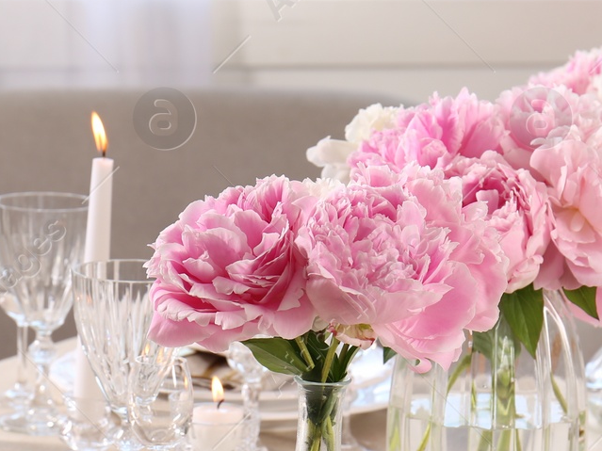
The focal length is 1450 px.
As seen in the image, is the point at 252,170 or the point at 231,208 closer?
the point at 231,208

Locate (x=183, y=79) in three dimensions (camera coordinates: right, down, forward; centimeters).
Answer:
(-24, -30, 297)

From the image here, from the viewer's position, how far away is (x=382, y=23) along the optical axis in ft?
10.3

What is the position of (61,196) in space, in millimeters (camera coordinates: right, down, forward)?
(-241, -29, 1473)

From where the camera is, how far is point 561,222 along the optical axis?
998mm

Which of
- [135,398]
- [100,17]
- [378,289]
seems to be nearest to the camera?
[378,289]

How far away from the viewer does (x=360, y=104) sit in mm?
2626

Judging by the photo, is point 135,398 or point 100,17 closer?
point 135,398

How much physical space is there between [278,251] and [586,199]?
270mm

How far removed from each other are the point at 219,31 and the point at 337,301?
7.55 feet

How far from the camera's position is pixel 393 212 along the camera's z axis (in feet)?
2.75

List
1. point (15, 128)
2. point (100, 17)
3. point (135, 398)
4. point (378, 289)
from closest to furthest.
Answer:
point (378, 289) → point (135, 398) → point (15, 128) → point (100, 17)

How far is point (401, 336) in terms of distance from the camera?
0.85 m

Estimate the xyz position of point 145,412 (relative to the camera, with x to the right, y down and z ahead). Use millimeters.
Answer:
(-117, 141, 1085)

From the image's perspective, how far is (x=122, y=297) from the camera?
106 cm

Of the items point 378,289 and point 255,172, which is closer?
point 378,289

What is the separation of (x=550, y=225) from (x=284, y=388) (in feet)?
1.86

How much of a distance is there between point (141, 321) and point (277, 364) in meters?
0.19

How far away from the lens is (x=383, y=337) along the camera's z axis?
84 centimetres

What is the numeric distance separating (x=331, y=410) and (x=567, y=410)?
0.91ft

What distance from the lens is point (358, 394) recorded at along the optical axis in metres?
1.48

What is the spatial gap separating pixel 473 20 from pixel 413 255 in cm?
242

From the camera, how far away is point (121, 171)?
8.26 feet
